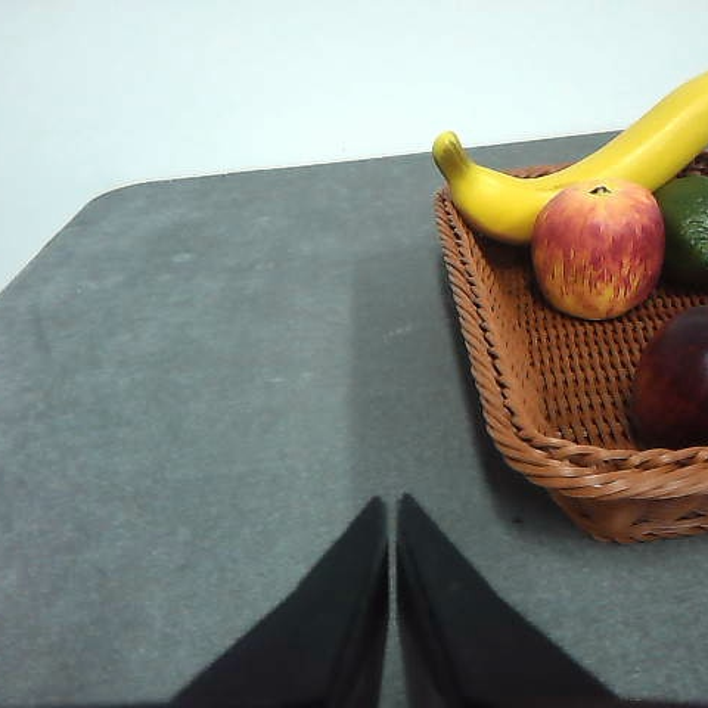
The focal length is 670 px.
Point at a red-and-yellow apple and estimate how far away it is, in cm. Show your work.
Pixel: (599, 248)
Edge pixels: (532, 256), (664, 245)
Size in pixels = √((664 - 532)² + (256 - 245)²) = 132 px
Actual size ≈ 6.7 cm
Distance from the camera = focal length · actual size / size in pixels = 670 · 6.7 / 132 = 34.0 cm
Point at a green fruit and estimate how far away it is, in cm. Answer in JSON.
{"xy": [702, 227], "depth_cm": 35.7}
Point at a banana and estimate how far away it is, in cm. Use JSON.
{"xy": [606, 152], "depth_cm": 40.2}
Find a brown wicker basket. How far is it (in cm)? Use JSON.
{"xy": [500, 356], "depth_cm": 26.0}
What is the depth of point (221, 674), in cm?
7.1
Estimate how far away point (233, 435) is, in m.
0.33
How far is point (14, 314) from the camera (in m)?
0.47
